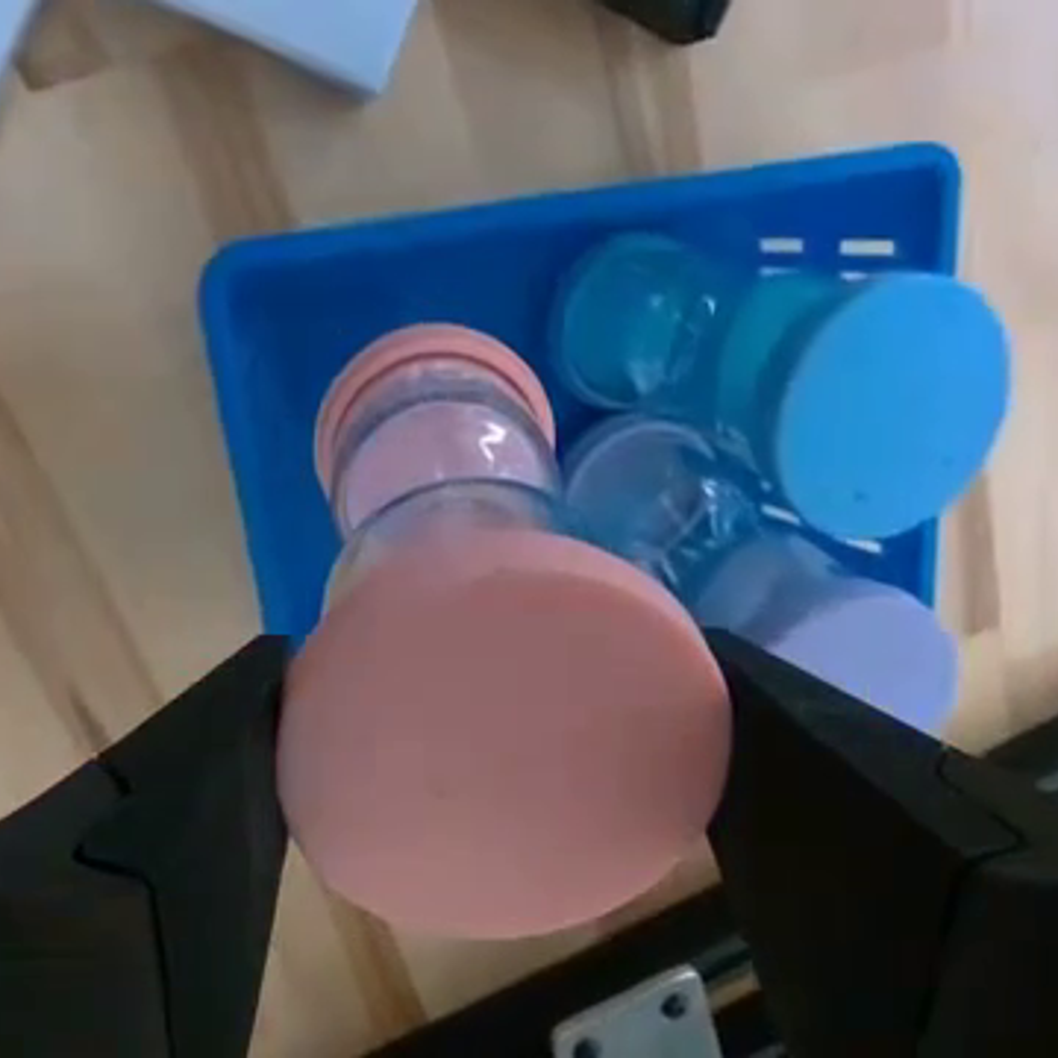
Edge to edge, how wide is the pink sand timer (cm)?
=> approx. 3.7 centimetres
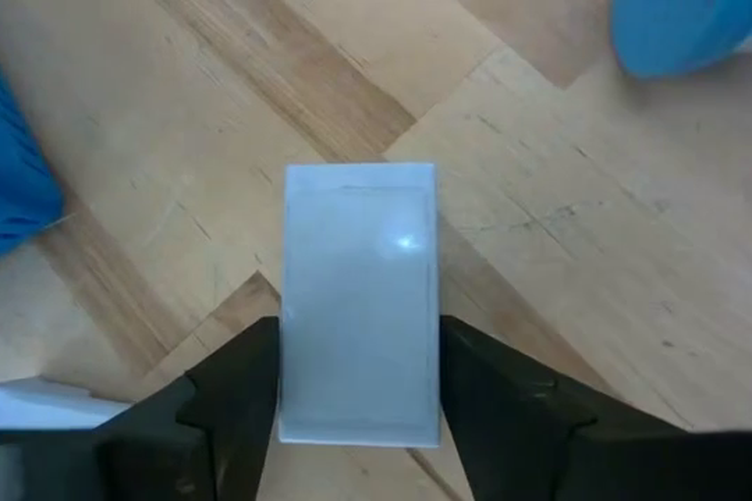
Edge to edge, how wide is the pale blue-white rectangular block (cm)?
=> approx. 3.3 centimetres
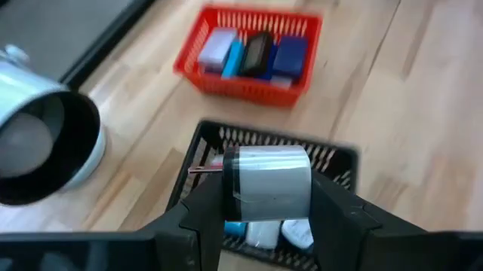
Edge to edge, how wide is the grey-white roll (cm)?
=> approx. 3.3 centimetres
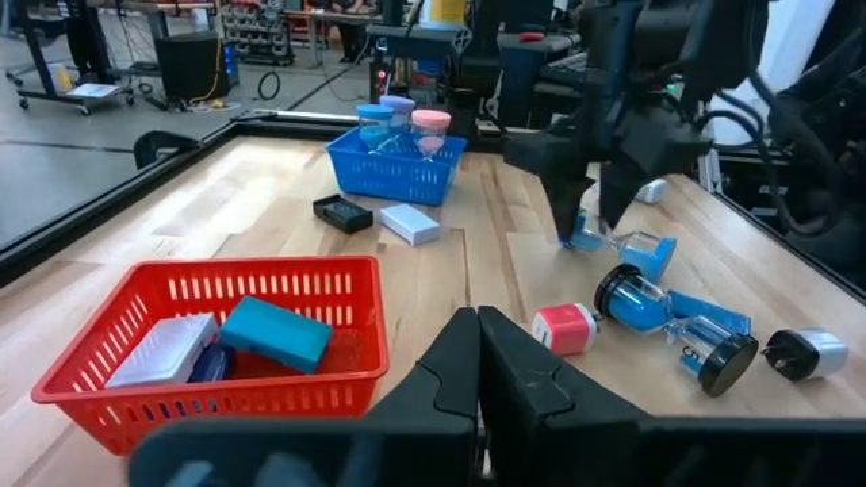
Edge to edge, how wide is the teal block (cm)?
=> approx. 3.4 centimetres
